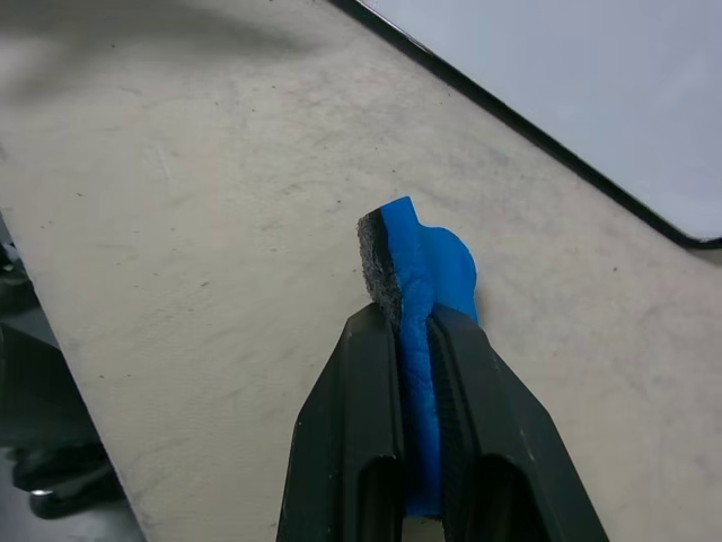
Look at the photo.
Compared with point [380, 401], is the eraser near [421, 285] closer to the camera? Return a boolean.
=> false
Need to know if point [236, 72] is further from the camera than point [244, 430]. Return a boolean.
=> true
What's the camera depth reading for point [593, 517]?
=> 5.6cm
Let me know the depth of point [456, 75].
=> 19.3cm
